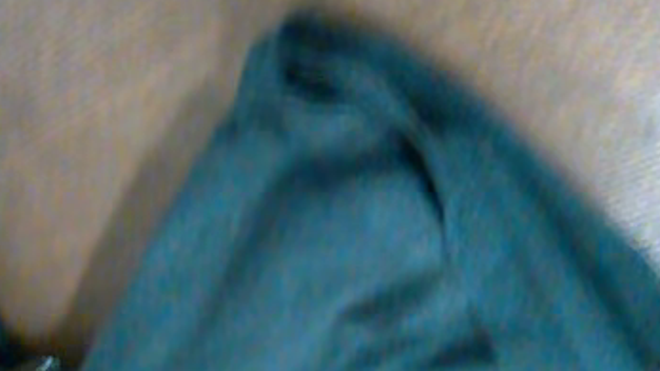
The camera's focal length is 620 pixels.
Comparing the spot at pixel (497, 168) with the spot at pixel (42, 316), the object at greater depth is the spot at pixel (42, 316).
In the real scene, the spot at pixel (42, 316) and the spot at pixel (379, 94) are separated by 18.7 cm, point to point.
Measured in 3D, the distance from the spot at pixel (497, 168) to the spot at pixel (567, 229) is 3.0 cm.
